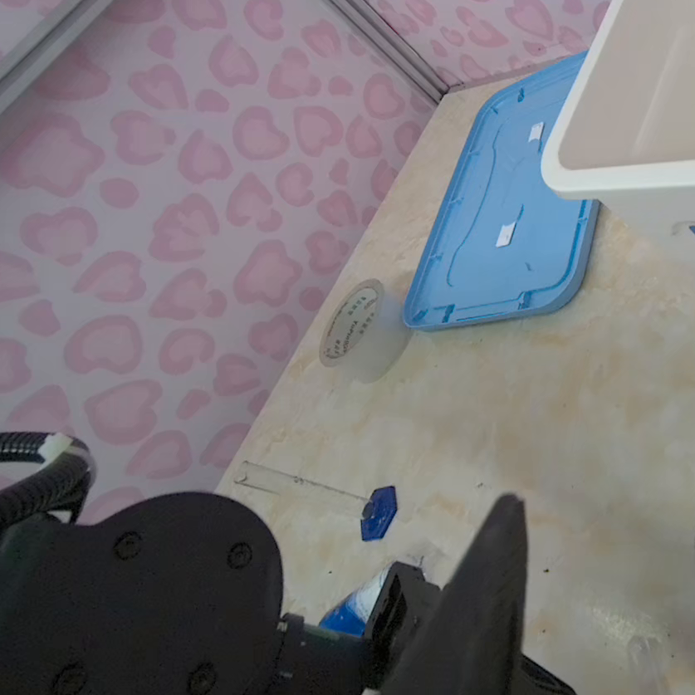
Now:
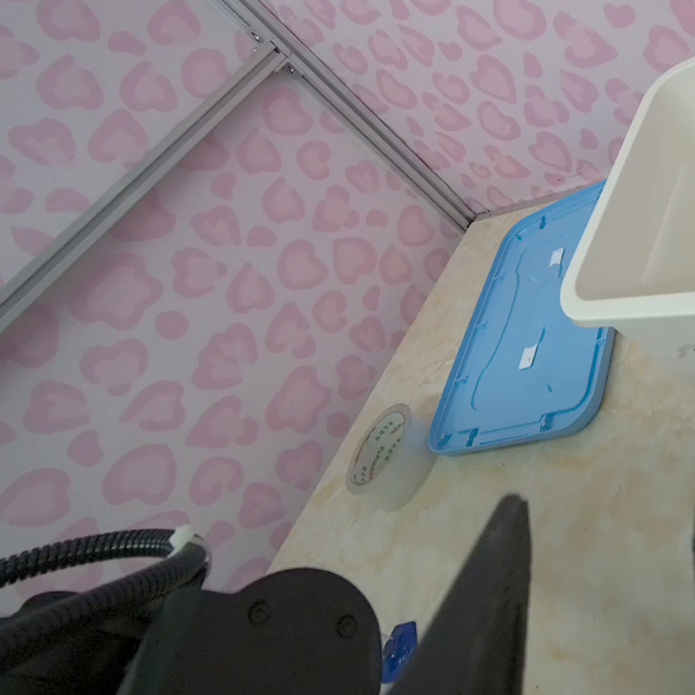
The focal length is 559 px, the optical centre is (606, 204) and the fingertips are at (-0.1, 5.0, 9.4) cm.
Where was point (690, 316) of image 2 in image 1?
[687, 187]
